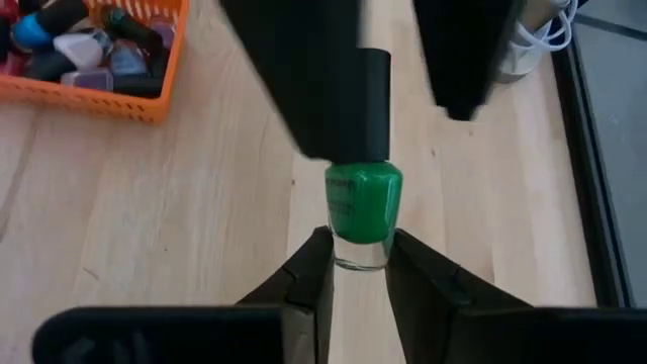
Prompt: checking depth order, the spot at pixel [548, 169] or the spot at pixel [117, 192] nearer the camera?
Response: The spot at pixel [117, 192].

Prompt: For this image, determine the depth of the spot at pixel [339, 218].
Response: Estimated at 86 millimetres.

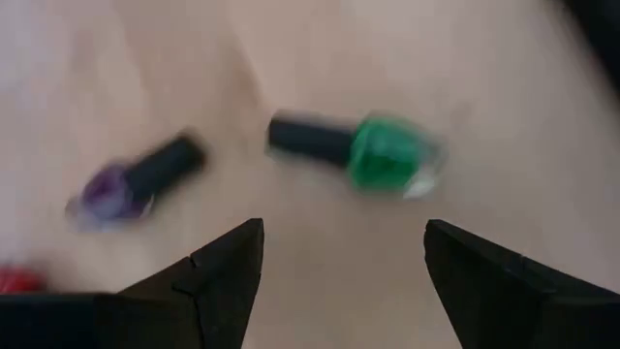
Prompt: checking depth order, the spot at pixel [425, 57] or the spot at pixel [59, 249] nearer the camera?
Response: The spot at pixel [425, 57].

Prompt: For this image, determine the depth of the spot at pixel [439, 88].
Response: Estimated at 109 millimetres.

